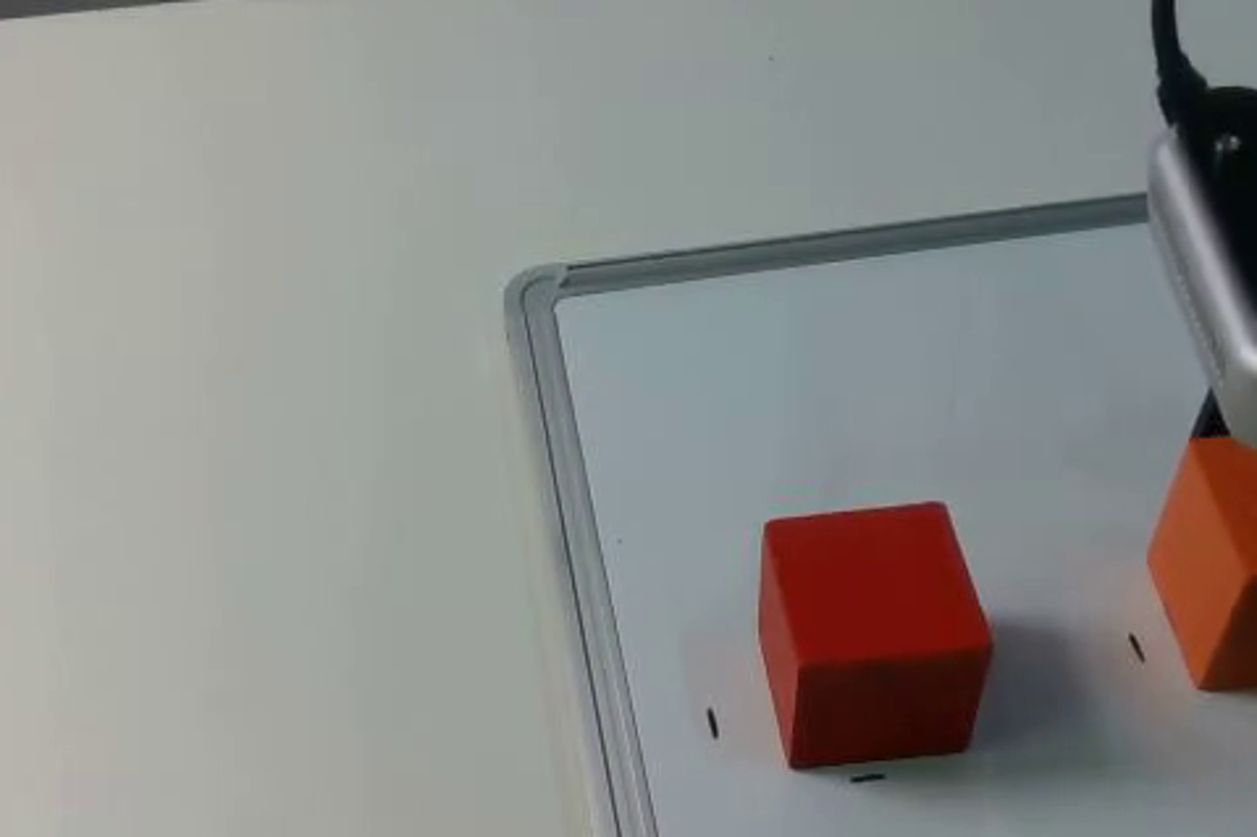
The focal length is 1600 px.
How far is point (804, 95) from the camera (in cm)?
66.8
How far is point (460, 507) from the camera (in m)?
0.522
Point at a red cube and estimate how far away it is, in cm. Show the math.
Location: (875, 628)
Opposite edges: (861, 513), (889, 758)
Apparent size = sqrt((889 - 861)**2 + (758 - 513)**2) = 247 px
True size ~ 6.7 cm
Distance = focal length * true size / apparent size = 1600 * 6.7 / 247 = 43.4 cm
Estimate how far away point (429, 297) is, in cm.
59.4
